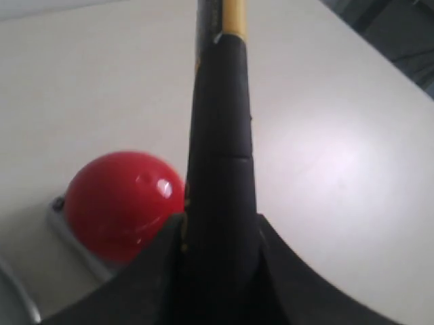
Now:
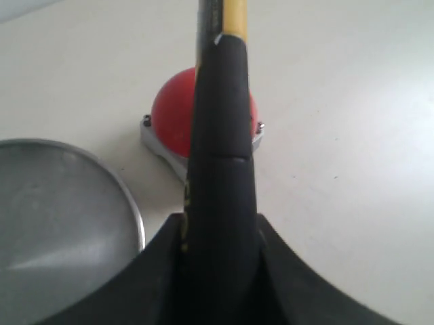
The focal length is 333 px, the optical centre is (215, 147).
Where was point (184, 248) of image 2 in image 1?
on the gripper
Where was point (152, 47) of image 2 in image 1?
[71, 95]
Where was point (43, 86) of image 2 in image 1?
out of view
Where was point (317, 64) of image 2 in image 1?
hidden
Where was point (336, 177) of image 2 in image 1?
hidden
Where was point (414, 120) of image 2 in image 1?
[326, 205]
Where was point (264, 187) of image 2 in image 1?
hidden
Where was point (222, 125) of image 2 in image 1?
moved
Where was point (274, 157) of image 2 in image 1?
hidden
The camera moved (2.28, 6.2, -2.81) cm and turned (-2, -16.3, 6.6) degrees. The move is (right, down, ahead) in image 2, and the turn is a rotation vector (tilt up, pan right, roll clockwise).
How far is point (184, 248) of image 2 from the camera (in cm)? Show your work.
Match in image 1: it moves with the camera, so can't triangulate
Estimated depth ~ 8.7 cm
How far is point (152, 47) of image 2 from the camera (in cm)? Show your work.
Match in image 1: (71, 95)
Lens distortion: small
Without the rotation = (71, 95) rotated by (2, 16.3, -6.6) degrees = (168, 98)
Shift in y = 98 - 47 = 51 px
Pixels from centre = 98 - 147 = -49 px
Depth = (focal length * move down - pixels from centre * move ahead) / shift = (333 * 6.2 - (-49) * (-2.81)) / 51 = (2064.6 - 137.69) / 51 = 1926.91 / 51 = 37.8 cm
